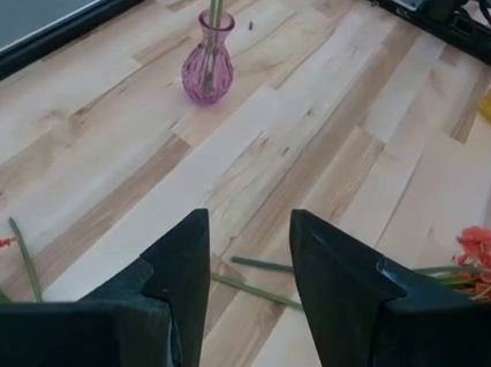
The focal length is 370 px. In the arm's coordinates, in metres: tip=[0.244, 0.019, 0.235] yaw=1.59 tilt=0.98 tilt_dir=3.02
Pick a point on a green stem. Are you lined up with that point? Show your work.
Green stem: at (220, 278)
Going straight down, the gripper lands at: (169, 354)
Offset right in the picture ~ 0.043 m
Offset up in the picture ~ 0.065 m
Picture right, in the arm's axes = (cos(yaw), sin(yaw)) = (cos(1.59), sin(1.59)) = (-0.019, 1.000)
Picture up, in the arm's axes = (-sin(yaw), cos(yaw)) = (-1.000, -0.019)
Move = offset right * picture right + offset up * picture up = 0.043 * (-0.019, 1.000) + 0.065 * (-1.000, -0.019) = (-0.066, 0.042) m
Target = tip + move = (0.244, 0.019) + (-0.066, 0.042) = (0.178, 0.061) m
Length of the move = sqrt((-0.066)**2 + 0.042**2) = 0.078 m
Lined up (within 0.02 m)? 0.078 >= 0.02, so no
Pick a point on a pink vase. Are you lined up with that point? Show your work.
Pink vase: at (208, 66)
Going straight down, the gripper lands at: (169, 354)
Offset right in the picture ~ 0.016 m
Offset up in the picture ~ 0.281 m
Picture right, in the arm's axes = (cos(yaw), sin(yaw)) = (cos(1.59), sin(1.59)) = (-0.019, 1.000)
Picture up, in the arm's axes = (-sin(yaw), cos(yaw)) = (-1.000, -0.019)
Move = offset right * picture right + offset up * picture up = 0.016 * (-0.019, 1.000) + 0.281 * (-1.000, -0.019) = (-0.281, 0.011) m
Target = tip + move = (0.244, 0.019) + (-0.281, 0.011) = (-0.037, 0.030) m
Length of the move = sqrt((-0.281)**2 + 0.011**2) = 0.281 m
Lined up (within 0.02 m)? 0.281 >= 0.02, so no
